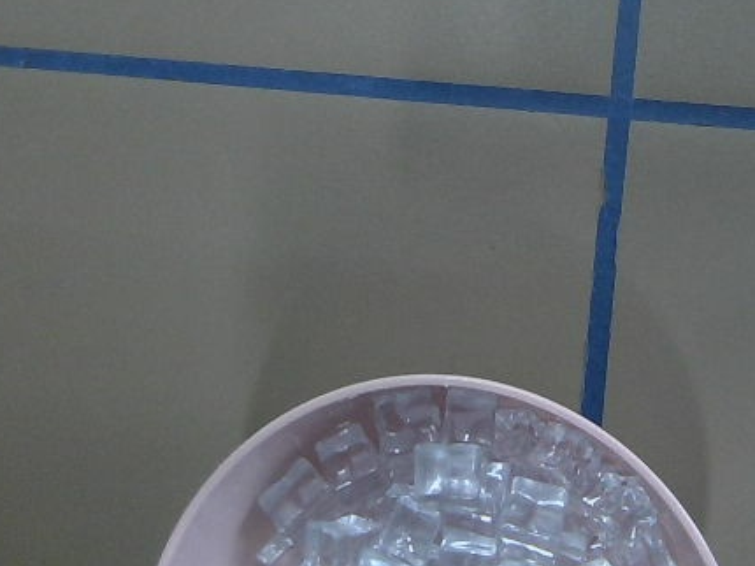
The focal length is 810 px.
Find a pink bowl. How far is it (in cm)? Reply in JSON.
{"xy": [222, 529], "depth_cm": 30.2}
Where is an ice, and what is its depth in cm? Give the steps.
Location: (292, 498)
Opposite edges: (269, 518), (316, 473)
Span in the image = sqrt((316 - 269)**2 + (518 - 473)**2) = 65 px
Actual span ~ 2.4 cm
Depth = focal length * actual span / span in the image = 810 * 2.4 / 65 = 29.9 cm
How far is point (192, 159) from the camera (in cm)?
38.6
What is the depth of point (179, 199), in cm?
38.5
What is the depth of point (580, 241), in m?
0.367
